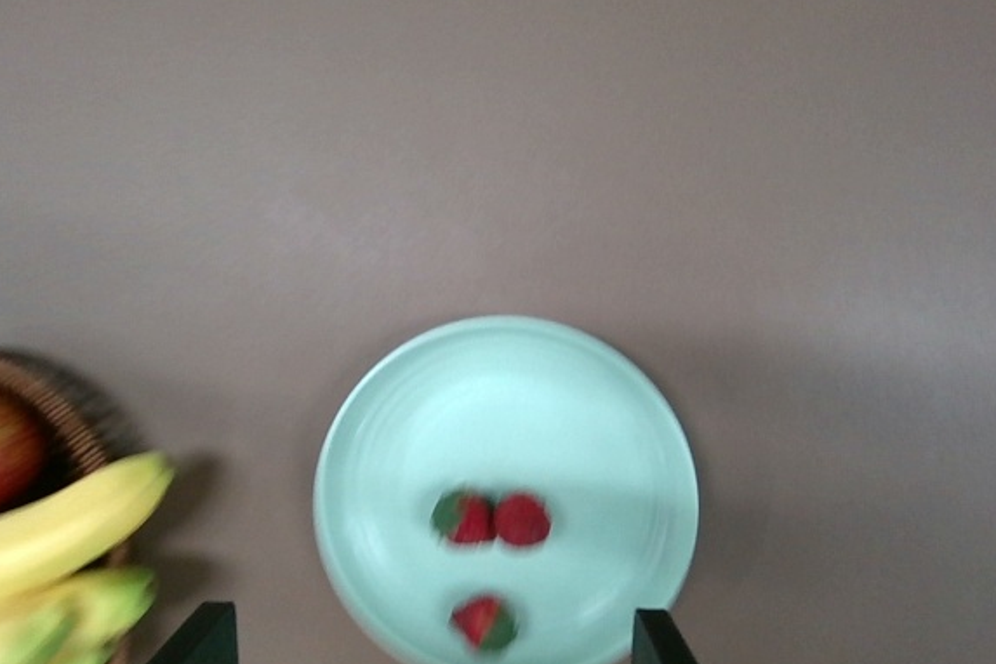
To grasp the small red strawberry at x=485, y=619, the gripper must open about 2.8 cm.
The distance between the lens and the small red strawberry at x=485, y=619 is 36.4 cm.
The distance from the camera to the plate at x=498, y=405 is 36.2 cm.
